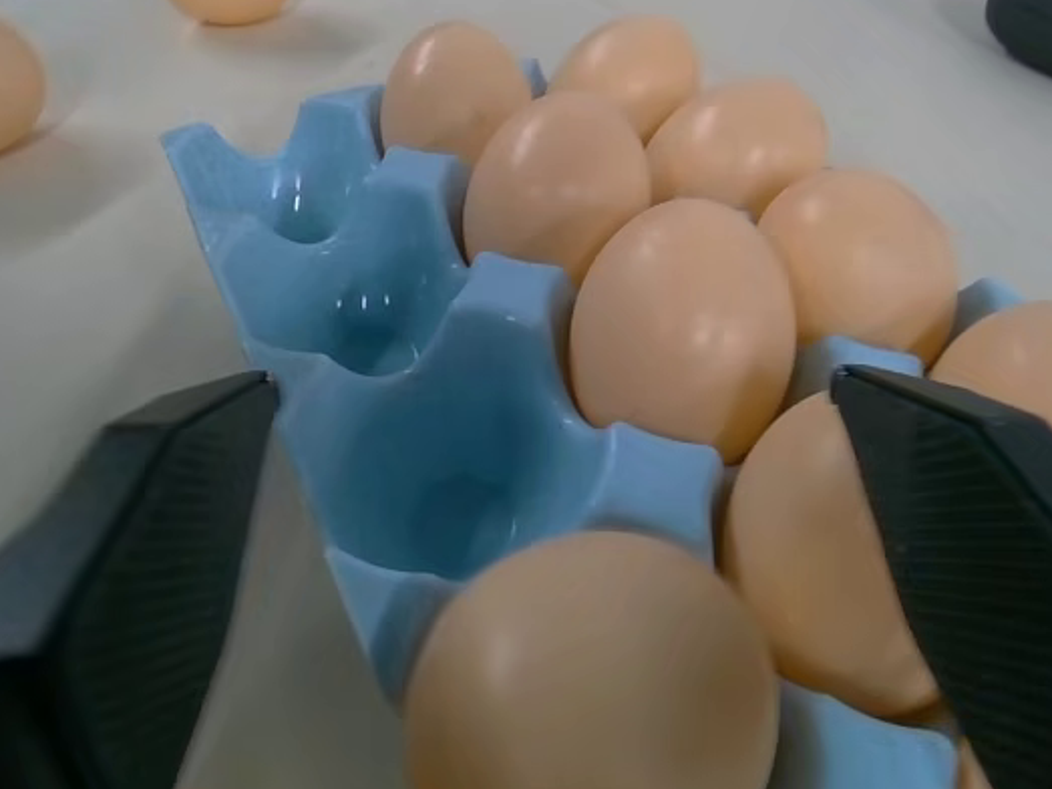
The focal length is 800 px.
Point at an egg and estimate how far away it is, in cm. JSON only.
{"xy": [596, 679], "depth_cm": 8.9}
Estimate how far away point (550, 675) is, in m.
0.090
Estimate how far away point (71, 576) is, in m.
0.057
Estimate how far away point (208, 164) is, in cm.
19.4
